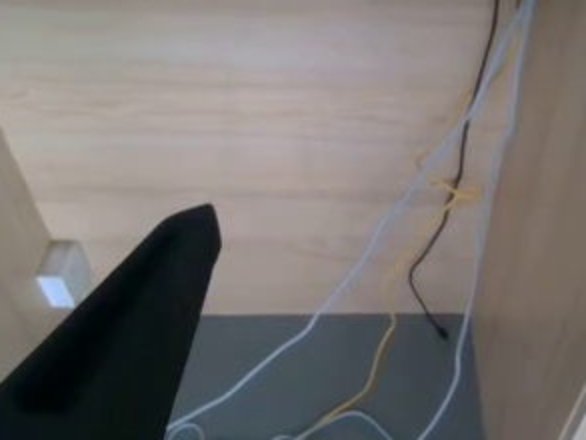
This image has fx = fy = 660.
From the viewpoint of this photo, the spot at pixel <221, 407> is 119.8 centimetres away.
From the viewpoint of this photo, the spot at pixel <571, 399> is 64.9 centimetres away.
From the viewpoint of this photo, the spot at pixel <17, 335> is 110.7 centimetres away.
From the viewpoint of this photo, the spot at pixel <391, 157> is 103.1 centimetres away.
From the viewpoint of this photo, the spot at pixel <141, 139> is 106.2 centimetres away.
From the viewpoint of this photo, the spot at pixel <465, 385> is 115.8 centimetres away.
